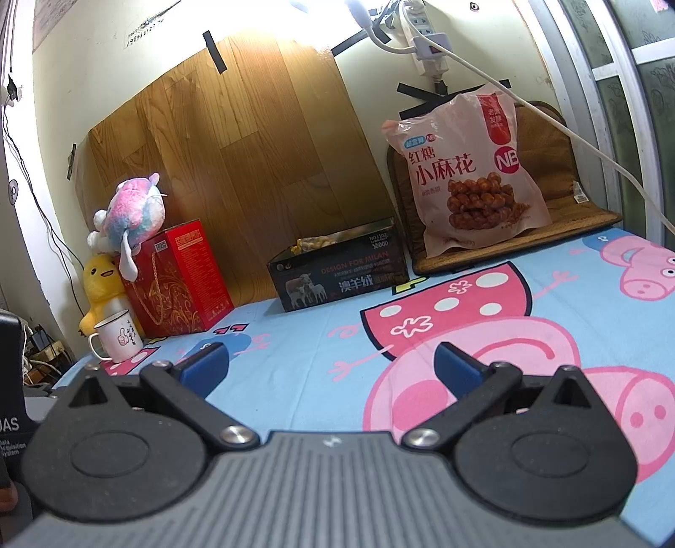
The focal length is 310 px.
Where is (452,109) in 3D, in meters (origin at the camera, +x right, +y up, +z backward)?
(0.192, 0.251, -0.419)

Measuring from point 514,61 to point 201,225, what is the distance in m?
0.725

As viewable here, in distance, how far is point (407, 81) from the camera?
0.479 m

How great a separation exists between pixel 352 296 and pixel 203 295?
11.14 inches

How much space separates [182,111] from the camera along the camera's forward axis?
1.791 feet

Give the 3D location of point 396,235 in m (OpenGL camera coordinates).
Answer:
(0.093, 0.048, -0.431)

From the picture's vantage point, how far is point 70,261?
71.7 cm

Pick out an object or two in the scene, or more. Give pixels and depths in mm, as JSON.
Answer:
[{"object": "white mug", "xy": [118, 342], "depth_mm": 501}, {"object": "big pink snack bag", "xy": [468, 169], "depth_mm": 419}, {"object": "red gift box", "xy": [177, 278], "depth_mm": 518}, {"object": "dark open box", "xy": [340, 270], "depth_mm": 457}]

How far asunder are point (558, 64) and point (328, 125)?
18.43 inches

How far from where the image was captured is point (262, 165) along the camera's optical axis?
0.551 m

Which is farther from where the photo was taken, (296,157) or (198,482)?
(296,157)

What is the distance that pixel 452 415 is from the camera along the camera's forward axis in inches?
2.43

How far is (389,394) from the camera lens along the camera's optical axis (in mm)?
227

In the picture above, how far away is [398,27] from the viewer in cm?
43.7

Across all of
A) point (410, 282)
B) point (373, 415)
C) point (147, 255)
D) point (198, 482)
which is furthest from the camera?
point (147, 255)

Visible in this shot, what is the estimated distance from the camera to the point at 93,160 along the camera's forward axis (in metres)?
0.605

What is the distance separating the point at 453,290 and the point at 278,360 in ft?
0.723

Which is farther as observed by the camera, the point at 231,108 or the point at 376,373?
the point at 231,108
